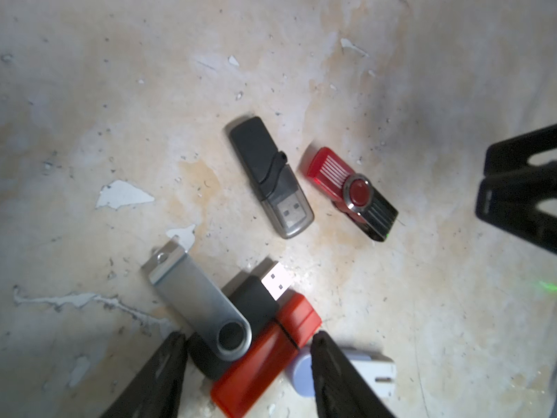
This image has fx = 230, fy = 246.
How far would I have to move to get from the point at (65, 70) to the silver swivel drive seen at (196, 296) in a straight line? -> 10 cm
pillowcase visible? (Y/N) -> N
Does this frame include the usb flash drives? (Y/N) -> Y
Is an orange drive in the frame? (Y/N) -> Y
